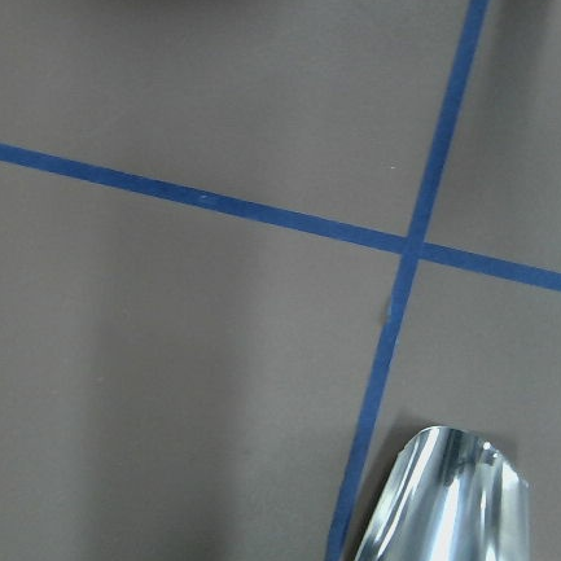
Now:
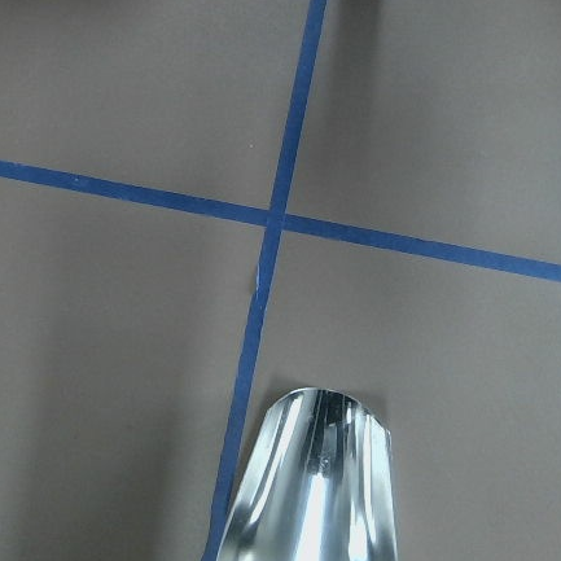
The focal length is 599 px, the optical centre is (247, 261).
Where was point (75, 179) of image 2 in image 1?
[202, 195]
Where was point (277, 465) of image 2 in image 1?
[406, 503]
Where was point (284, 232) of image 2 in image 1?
[421, 262]
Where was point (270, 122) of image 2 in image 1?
[413, 142]
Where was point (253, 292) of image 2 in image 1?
[384, 322]
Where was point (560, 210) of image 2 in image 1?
out of view
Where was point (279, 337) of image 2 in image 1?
[409, 371]
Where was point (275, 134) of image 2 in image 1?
[418, 155]
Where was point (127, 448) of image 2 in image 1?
[246, 472]
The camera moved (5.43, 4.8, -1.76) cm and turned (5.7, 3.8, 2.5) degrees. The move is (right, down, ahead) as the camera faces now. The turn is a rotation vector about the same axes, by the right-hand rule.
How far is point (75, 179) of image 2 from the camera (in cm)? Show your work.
In image 1: (202, 195)
Lens distortion: small
Corrected for the turn = (202, 195) rotated by (-5.7, -3.8, -2.5) degrees = (161, 257)
Disparity in x = 161 - 75 = 86 px
Pixels from centre = 161 - 247 = -86 px
Depth = (focal length * move right - pixels from centre * move ahead) / disparity = (599 * 5.43 - (-86) * (-1.76)) / 86 = (3252.57 - 151.36) / 86 = 3101.21 / 86 = 36.1 cm
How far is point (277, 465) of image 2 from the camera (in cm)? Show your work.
In image 1: (406, 503)
Lens distortion: small
Corrected for the turn = (406, 503) rotated by (-5.7, -3.8, -2.5) degrees = (382, 564)
Disparity in x = 382 - 277 = 105 px
Pixels from centre = 382 - 247 = 135 px
Depth = (focal length * move right - pixels from centre * move ahead) / disparity = (599 * 5.43 - 135 * (-1.76)) / 105 = (3252.57 - (-237.6)) / 105 = 3490.17 / 105 = 33.2 cm
